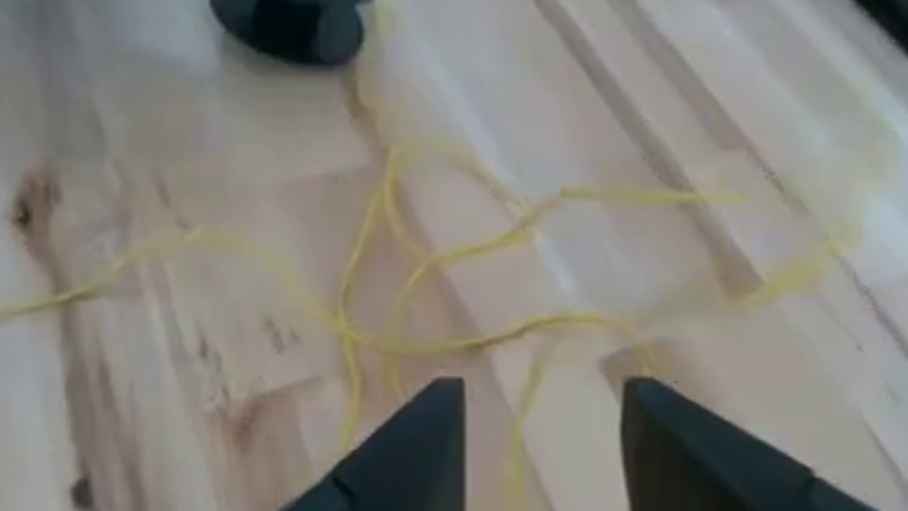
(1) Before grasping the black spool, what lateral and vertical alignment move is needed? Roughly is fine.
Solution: Adjust 9 centimetres to the left and 5 centimetres up.
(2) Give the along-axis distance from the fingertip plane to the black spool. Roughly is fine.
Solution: It's 24 centimetres.
